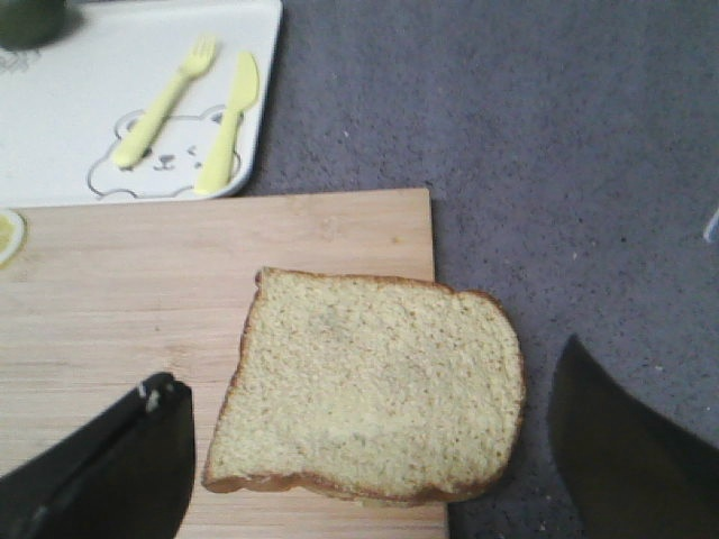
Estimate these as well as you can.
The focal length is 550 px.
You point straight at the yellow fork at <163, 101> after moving 16 centimetres left and 3 centimetres up.
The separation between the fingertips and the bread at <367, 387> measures 16 centimetres.
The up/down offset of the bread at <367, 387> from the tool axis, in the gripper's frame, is 8 centimetres down.
